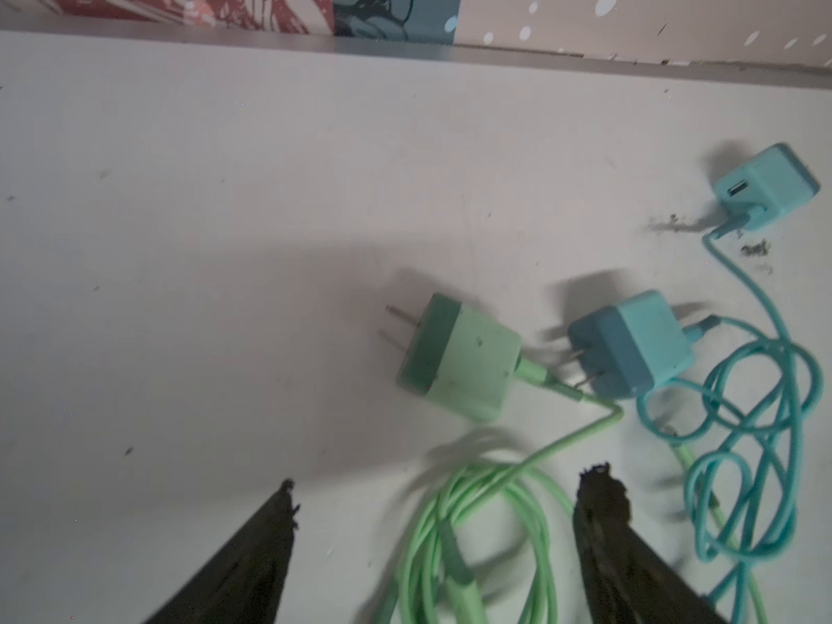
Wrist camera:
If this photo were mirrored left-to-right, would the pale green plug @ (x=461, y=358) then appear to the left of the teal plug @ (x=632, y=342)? no
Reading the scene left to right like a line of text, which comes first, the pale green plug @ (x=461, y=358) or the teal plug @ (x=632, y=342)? the pale green plug
